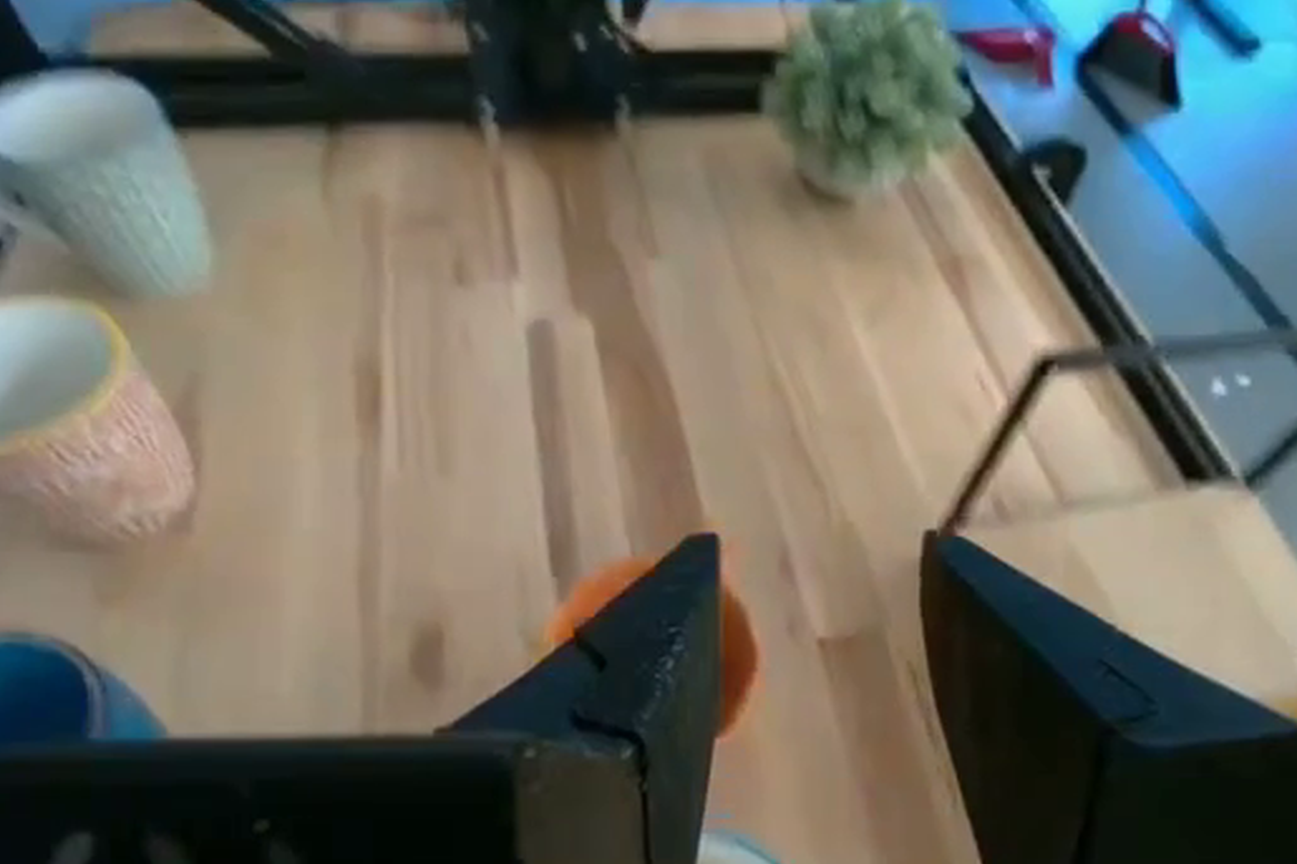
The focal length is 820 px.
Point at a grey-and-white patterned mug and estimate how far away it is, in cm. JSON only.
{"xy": [66, 164], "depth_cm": 42.9}
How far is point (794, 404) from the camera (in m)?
0.531
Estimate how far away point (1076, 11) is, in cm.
278.3
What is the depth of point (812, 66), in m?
0.568
